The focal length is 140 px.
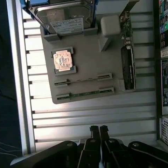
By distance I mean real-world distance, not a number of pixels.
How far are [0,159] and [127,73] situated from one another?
57.66 inches

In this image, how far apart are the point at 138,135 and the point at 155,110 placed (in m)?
0.082

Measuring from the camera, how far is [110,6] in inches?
13.85

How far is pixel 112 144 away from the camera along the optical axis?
0.323 feet

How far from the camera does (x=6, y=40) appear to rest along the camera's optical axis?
3.867 ft

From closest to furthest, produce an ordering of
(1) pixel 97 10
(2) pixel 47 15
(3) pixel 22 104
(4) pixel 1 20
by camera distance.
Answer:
(2) pixel 47 15 → (1) pixel 97 10 → (3) pixel 22 104 → (4) pixel 1 20

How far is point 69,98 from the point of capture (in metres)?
0.341

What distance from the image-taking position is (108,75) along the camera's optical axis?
1.095 ft

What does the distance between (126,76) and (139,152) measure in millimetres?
231

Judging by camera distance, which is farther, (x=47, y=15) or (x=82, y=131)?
(x=82, y=131)

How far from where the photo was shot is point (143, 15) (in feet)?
1.153

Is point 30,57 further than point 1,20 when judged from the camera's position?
No

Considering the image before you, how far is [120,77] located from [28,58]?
0.801 feet

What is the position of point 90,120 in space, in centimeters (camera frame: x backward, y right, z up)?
(-36.8, 1.7, -9.7)

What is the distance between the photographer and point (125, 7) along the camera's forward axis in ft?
0.816

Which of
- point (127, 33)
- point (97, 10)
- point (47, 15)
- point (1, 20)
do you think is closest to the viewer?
point (47, 15)

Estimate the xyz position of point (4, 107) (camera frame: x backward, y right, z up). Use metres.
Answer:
(-1.214, -0.691, -0.202)

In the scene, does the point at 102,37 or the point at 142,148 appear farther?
the point at 102,37

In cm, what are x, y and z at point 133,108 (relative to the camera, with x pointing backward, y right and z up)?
(-36.4, 13.4, -6.5)

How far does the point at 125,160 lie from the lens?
2.96 inches

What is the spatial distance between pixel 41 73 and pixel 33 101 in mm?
78

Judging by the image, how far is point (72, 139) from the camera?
373mm
